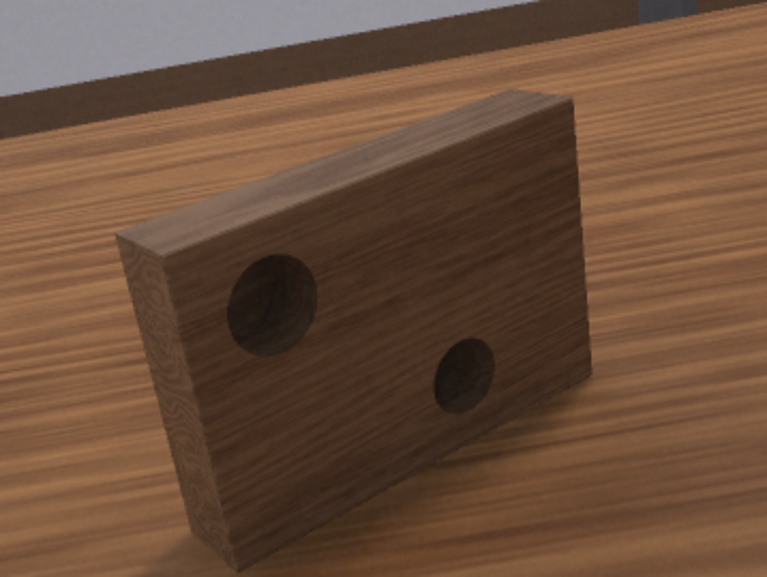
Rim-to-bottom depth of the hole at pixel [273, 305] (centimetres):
2
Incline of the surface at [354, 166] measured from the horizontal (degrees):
0
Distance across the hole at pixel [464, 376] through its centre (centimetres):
2
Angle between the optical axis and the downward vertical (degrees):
66
